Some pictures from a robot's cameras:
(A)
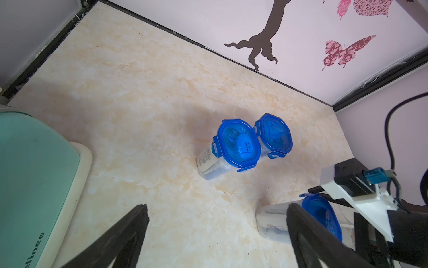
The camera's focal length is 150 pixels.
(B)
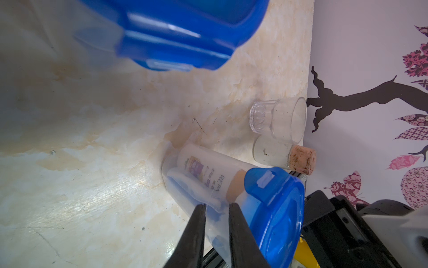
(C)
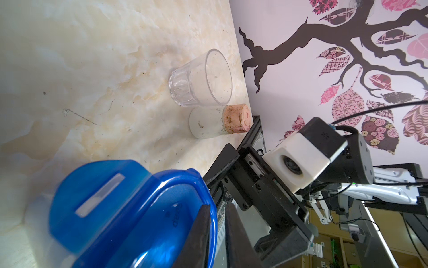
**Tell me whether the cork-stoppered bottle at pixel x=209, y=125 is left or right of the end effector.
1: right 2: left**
2

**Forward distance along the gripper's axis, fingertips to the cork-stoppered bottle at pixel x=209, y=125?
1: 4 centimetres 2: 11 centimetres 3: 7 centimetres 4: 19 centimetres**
4

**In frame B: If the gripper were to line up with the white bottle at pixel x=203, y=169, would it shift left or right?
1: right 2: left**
2

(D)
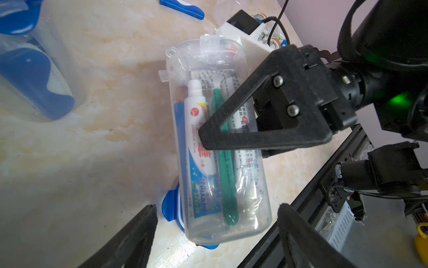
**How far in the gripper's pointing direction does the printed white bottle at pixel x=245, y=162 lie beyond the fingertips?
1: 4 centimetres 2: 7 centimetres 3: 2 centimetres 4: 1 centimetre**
3

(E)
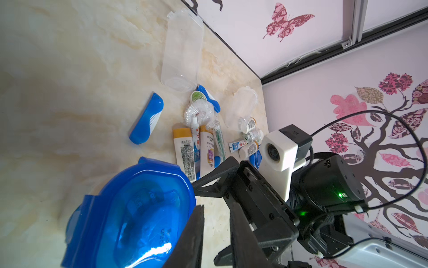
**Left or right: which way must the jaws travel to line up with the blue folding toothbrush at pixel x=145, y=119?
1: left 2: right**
1

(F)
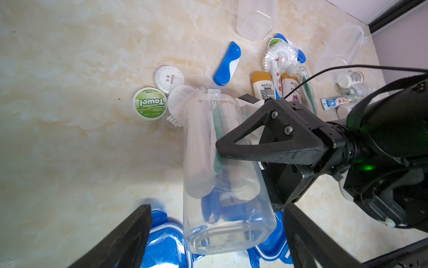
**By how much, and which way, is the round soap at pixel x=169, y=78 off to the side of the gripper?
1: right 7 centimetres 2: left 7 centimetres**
2

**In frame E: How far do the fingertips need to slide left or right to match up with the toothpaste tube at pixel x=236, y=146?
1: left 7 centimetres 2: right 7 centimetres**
2

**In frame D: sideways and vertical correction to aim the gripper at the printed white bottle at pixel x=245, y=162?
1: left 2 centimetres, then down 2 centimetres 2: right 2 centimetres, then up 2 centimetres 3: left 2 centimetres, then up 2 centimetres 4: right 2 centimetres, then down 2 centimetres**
2

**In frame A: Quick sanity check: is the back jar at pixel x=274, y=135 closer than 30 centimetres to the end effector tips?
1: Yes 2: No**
1

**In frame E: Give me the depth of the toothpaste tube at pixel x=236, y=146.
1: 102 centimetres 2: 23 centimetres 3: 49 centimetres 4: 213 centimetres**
3

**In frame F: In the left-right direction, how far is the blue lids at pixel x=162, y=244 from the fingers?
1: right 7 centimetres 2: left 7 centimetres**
2

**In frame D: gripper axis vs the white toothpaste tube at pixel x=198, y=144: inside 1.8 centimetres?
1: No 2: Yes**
1

